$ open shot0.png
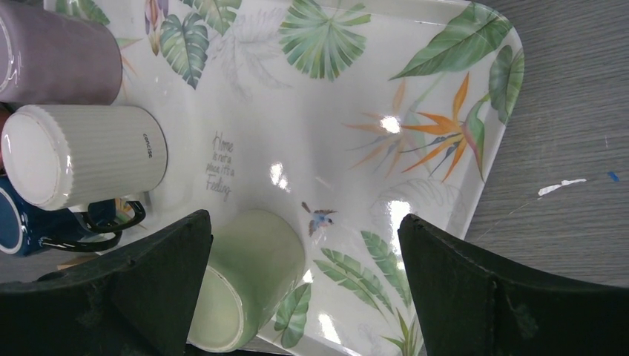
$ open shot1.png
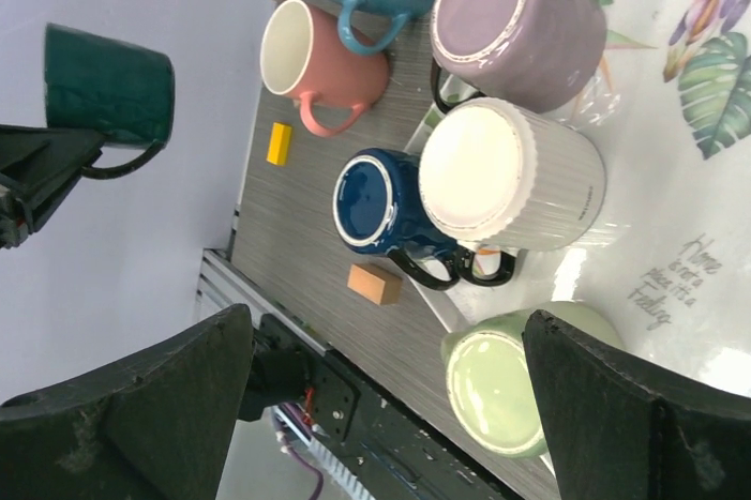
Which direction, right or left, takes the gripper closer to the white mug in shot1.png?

Right

